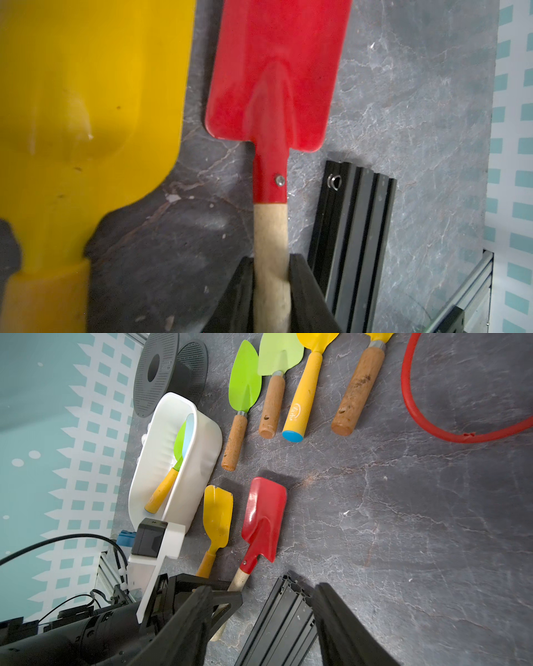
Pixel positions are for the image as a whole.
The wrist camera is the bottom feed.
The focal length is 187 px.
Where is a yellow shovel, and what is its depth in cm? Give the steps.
Position in the image: (217, 515)
Endpoints: (211, 570), (219, 488)
Apparent size = √((219 − 211)² + (570 − 488)²) = 82 px
Physical size ≈ 12.7 cm
Distance = focal length × physical size ÷ apparent size = 187 × 12.7 ÷ 82 = 29.0 cm
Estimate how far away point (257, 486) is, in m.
0.248
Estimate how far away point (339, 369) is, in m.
0.221
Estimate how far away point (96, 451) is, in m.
0.624
